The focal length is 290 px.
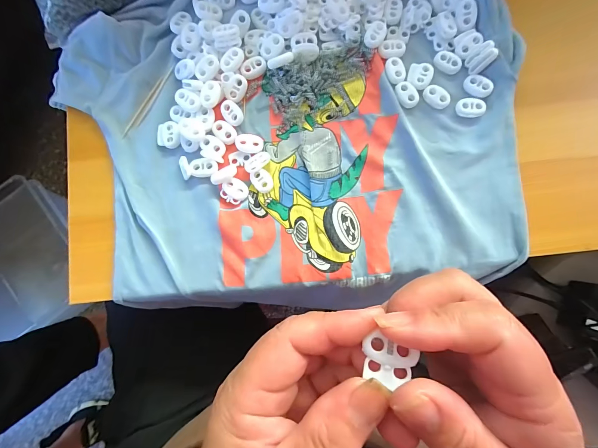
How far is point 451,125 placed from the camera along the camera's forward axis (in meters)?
0.238

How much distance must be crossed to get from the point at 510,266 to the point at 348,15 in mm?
240

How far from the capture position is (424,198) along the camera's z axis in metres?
0.230

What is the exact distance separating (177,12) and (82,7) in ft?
0.243

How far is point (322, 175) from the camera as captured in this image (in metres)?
0.237

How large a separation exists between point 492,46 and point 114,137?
0.311 metres

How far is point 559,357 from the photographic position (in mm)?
401

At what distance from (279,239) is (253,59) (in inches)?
5.97

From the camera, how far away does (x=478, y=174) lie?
231 millimetres

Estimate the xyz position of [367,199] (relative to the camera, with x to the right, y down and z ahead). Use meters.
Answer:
(0.054, -0.020, 0.233)

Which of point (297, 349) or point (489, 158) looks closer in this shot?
point (297, 349)

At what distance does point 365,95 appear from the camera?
0.797 ft

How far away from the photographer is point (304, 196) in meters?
0.237

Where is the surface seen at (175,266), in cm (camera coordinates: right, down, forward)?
(-9.8, 3.3, 23.1)

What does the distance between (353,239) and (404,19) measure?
0.628 ft

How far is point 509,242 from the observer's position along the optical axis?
8.84 inches

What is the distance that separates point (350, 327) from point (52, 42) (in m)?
0.337

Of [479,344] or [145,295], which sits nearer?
[479,344]

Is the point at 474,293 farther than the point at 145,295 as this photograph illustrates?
No

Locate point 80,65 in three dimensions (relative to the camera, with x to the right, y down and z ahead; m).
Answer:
(-0.188, -0.136, 0.251)

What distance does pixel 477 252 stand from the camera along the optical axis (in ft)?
0.728
